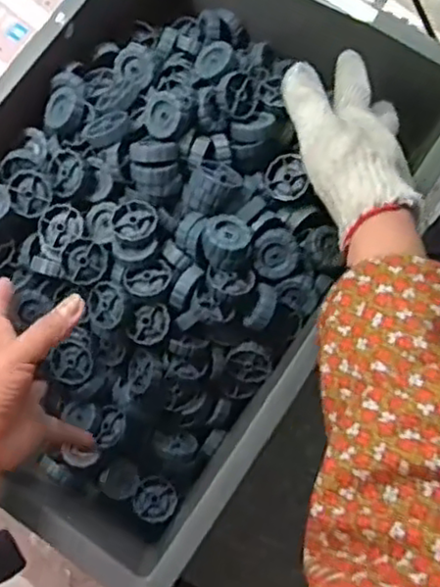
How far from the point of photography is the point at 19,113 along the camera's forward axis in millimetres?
569

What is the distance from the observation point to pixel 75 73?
601mm

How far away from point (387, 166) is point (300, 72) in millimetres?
106

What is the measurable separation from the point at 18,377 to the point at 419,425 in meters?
0.253

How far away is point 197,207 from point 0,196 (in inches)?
6.97

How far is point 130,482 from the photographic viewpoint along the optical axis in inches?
23.35

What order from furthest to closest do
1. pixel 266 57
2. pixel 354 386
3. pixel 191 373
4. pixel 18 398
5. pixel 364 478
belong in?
pixel 266 57
pixel 191 373
pixel 18 398
pixel 354 386
pixel 364 478

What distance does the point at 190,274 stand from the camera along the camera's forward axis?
536 mm

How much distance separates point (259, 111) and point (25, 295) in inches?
10.46

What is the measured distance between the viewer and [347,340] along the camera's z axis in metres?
0.400

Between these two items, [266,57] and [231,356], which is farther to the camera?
[266,57]

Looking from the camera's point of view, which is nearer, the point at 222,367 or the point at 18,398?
the point at 18,398

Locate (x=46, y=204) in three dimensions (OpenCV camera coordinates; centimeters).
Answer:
(-15.1, -7.7, 55.7)

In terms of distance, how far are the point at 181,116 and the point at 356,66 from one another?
15.0 cm

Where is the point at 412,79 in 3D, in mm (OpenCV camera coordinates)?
(167, -187, 593)

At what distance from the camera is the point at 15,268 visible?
58.9 centimetres

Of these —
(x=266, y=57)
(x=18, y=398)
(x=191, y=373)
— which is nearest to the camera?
(x=18, y=398)

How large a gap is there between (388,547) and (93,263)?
1.085 ft

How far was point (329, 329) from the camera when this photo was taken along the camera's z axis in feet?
1.351

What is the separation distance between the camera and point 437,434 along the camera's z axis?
0.339 meters

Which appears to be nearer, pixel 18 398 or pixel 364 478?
pixel 364 478

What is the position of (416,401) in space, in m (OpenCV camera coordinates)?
(0.102, 0.057, 0.351)

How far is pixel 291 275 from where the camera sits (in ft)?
1.836
